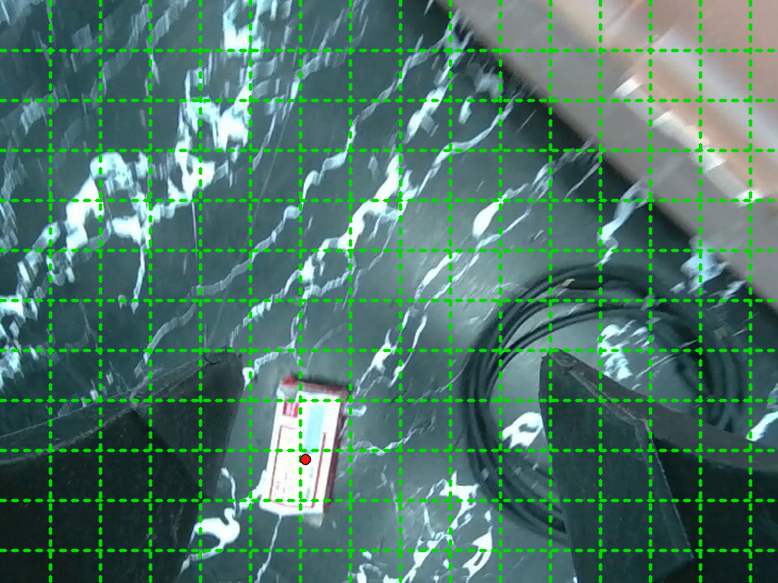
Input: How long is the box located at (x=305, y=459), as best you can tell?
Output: Roughly 7.3 cm.
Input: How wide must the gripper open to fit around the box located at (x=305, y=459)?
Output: Roughly 3.6 cm.
